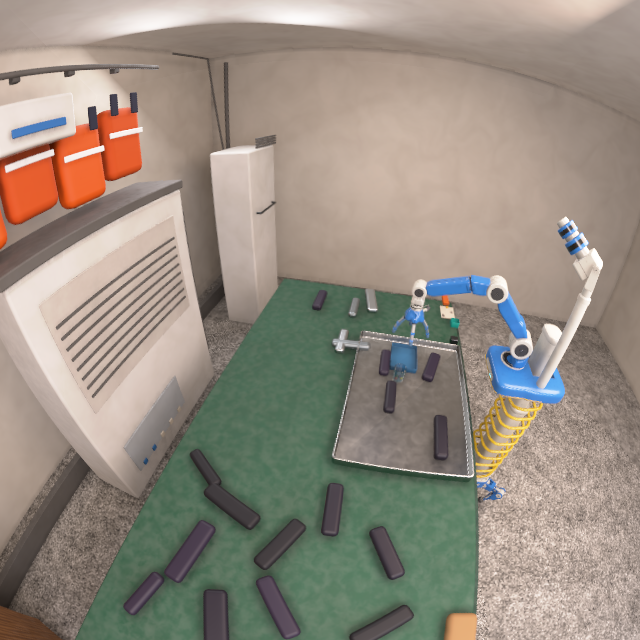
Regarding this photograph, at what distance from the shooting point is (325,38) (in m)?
2.341

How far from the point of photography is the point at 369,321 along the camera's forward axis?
2.274m

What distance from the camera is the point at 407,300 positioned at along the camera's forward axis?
2.516 m

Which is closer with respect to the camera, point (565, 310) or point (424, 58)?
point (424, 58)

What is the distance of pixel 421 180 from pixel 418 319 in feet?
8.356

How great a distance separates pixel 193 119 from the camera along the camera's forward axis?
3094 mm

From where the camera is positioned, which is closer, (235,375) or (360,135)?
(235,375)

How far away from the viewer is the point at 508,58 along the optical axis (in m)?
1.973

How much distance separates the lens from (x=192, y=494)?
1.208 metres

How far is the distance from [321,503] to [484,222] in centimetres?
351.6

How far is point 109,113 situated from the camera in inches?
54.87

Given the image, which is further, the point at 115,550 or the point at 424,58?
the point at 424,58

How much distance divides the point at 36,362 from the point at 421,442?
185.2 cm

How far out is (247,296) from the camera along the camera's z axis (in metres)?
3.413

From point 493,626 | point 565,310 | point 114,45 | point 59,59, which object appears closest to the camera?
point 493,626

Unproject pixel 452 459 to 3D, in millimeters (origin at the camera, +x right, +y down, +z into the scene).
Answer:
(621, 654, 1374)

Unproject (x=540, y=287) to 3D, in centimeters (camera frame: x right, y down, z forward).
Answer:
(291.0, -42.9, 369.0)

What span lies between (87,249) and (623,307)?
547.8 cm

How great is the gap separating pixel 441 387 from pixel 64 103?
2418 millimetres

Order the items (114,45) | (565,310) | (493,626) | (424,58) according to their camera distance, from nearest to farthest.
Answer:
1. (493,626)
2. (114,45)
3. (424,58)
4. (565,310)

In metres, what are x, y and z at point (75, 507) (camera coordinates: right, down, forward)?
(-1.818, 1.395, 1.708)

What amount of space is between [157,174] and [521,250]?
4.204 metres

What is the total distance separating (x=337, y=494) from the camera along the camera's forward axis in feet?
3.977
